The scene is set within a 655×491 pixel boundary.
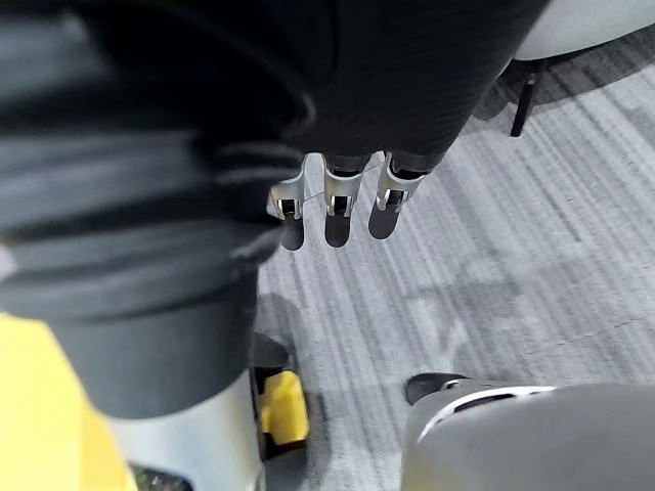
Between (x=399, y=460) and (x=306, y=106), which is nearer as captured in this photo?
(x=306, y=106)

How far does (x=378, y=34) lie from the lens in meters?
0.05

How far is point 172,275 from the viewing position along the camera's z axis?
53 millimetres

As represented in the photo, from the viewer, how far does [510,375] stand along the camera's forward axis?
491 millimetres

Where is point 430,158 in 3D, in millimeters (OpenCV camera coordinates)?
(38, -34, 105)

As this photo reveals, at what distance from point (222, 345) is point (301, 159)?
4.3 centimetres

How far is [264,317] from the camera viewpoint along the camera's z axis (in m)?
0.67

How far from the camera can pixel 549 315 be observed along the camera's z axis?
497 millimetres

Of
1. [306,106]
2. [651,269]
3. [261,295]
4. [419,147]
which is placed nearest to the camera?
[306,106]

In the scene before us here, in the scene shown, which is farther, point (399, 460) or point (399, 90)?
point (399, 460)

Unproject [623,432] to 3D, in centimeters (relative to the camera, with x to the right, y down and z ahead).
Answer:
(9.7, 5.5, 9.6)

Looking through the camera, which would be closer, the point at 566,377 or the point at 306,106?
the point at 306,106

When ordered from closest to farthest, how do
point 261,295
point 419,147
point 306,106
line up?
point 306,106, point 419,147, point 261,295

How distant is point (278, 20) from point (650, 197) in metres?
0.71

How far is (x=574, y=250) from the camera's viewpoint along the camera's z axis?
509 millimetres

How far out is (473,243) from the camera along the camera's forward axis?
0.56m

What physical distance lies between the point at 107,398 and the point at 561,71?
0.83 m

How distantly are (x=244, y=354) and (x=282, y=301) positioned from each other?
0.60 metres

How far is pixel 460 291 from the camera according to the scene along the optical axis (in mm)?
547

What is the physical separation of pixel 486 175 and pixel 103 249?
661mm

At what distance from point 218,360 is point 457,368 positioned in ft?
1.78

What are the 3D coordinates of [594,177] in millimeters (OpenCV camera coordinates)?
(471, -139, 526)

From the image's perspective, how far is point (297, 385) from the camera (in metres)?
0.56
